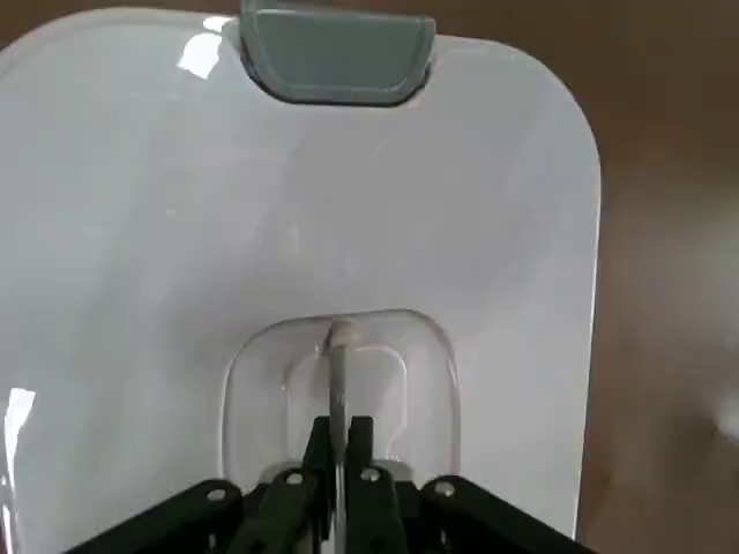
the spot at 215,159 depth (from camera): 6.0 inches
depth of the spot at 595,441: 16.8 inches
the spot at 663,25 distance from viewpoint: 14.5 inches
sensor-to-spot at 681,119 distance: 15.4 inches
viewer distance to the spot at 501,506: 3.7 inches
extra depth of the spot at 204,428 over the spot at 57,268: 1.0 inches
